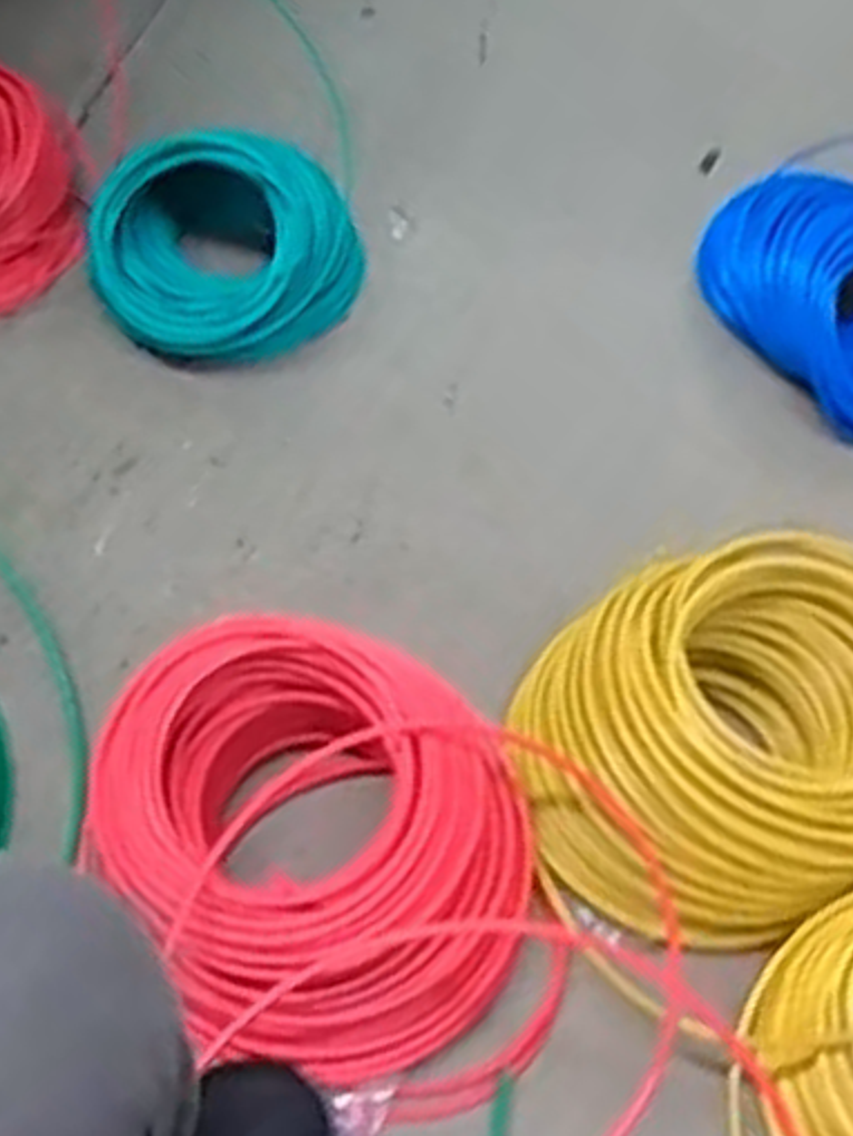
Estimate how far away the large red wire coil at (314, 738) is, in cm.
90.2
